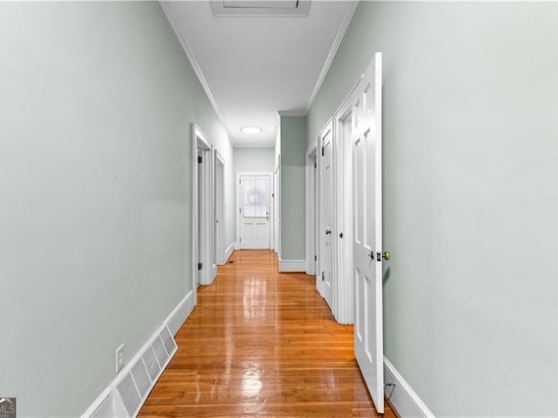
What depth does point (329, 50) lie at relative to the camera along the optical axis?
305 centimetres

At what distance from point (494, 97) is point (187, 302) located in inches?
116

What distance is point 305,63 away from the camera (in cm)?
334

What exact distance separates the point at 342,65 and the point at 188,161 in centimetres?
176

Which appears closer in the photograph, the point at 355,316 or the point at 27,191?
the point at 27,191

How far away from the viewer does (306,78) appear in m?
3.75

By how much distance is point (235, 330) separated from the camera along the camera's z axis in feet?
9.17

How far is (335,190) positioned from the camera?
3.17 meters

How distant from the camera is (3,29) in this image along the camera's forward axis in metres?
0.94

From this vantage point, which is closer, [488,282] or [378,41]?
[488,282]

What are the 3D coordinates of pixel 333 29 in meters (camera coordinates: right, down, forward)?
(0.48, -1.60, 2.70)

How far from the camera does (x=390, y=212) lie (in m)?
1.80

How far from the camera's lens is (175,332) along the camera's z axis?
263cm

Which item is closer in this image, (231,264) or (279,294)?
(279,294)

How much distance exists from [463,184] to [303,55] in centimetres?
255

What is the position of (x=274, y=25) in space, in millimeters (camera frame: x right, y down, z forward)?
(-42, -1603, 2619)

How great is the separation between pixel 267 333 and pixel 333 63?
9.09 ft

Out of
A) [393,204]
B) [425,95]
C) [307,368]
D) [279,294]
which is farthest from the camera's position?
[279,294]

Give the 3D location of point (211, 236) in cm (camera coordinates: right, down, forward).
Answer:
(-100, 41, 443)

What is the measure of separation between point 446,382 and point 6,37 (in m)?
2.06

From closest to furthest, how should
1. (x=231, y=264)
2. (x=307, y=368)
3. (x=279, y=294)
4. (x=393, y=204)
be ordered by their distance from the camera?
(x=393, y=204) < (x=307, y=368) < (x=279, y=294) < (x=231, y=264)

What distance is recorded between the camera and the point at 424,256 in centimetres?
142

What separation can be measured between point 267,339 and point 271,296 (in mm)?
1235
